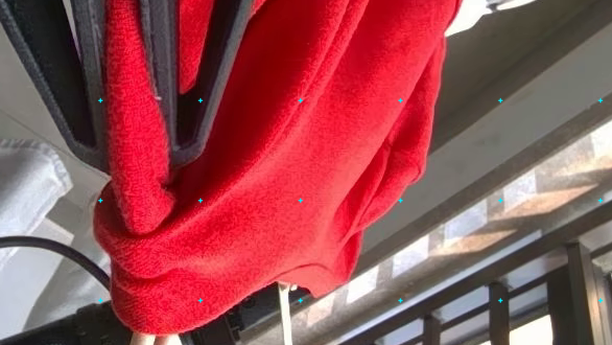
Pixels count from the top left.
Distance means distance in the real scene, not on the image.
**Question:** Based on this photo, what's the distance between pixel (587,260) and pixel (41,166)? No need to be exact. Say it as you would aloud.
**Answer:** Seventy-two centimetres

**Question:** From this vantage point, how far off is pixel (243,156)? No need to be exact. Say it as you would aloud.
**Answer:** Twelve centimetres

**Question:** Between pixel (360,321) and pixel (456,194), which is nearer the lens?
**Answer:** Pixel (456,194)

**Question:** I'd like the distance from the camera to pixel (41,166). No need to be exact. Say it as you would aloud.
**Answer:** Eighty-five centimetres

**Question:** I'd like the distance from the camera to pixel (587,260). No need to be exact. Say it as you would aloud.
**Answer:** Ninety-five centimetres

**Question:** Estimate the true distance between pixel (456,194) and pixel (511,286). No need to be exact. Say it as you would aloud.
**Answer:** Fifteen centimetres

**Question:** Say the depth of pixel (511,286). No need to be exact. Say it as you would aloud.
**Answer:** One hundred three centimetres

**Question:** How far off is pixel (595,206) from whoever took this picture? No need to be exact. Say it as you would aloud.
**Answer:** Ninety-five centimetres

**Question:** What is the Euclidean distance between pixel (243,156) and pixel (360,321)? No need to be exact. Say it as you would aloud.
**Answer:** One hundred seventeen centimetres

